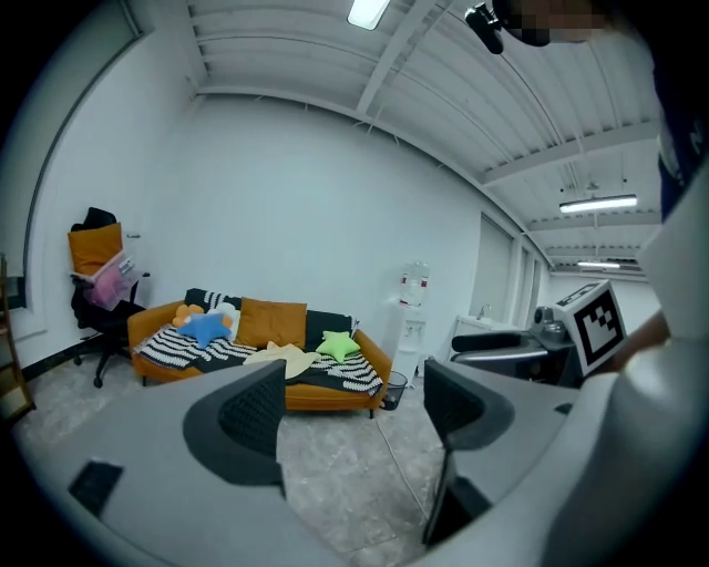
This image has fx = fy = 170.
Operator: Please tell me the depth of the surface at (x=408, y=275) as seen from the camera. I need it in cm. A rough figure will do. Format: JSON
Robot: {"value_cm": 153}
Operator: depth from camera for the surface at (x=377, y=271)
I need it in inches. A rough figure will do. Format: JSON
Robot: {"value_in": 63}
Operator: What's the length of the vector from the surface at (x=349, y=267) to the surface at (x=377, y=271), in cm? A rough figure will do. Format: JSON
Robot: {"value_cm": 28}
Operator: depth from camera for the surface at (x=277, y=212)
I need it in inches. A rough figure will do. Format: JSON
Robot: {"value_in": 51}
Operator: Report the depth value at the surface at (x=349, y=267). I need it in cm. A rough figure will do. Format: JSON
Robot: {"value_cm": 153}
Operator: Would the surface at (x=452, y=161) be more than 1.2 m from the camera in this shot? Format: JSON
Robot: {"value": true}
